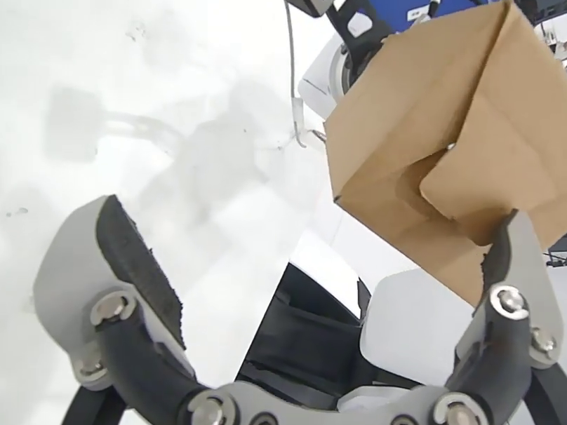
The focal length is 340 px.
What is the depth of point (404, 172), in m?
0.12
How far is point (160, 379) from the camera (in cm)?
6.3
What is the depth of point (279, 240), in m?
0.41
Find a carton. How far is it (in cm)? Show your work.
Position in the image: (476, 134)
Edges: (365, 224), (563, 67)
Size in the image = √((563 − 365)² + (224 − 67)²) = 253 px
True size ≈ 8.4 cm
Depth = focal length × true size / size in the image = 340 × 8.4 / 253 = 11.3 cm
